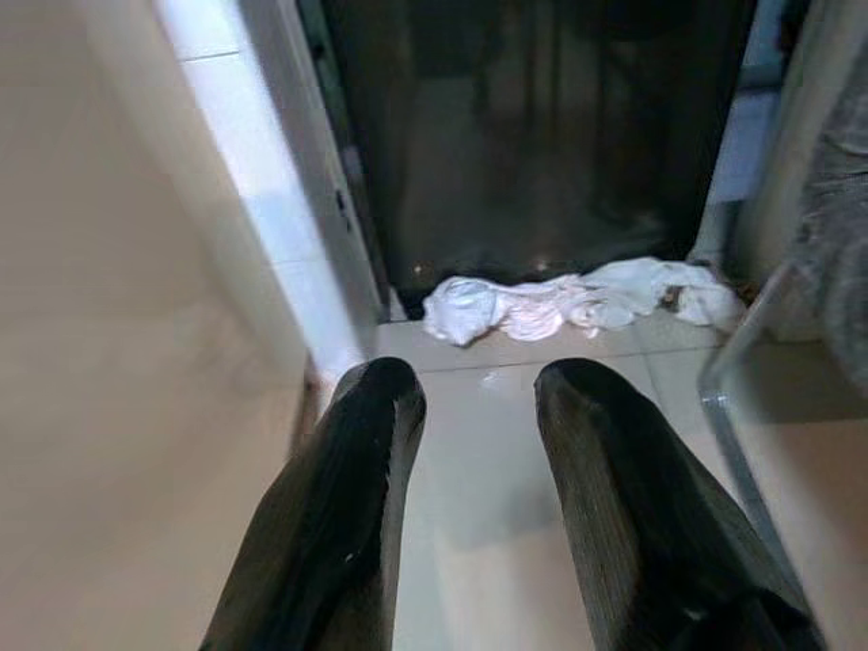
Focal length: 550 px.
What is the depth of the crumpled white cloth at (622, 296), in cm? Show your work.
True span ≈ 54.6 cm
Edge pixels: (425, 311), (731, 289)
Apparent span = √((731 − 425)² + (311 − 289)²) = 307 px
Distance = focal length × true span ÷ apparent span = 550 × 54.6 ÷ 307 = 97.8 cm
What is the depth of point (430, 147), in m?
0.915
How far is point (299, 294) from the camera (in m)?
0.798
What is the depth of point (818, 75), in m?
0.804
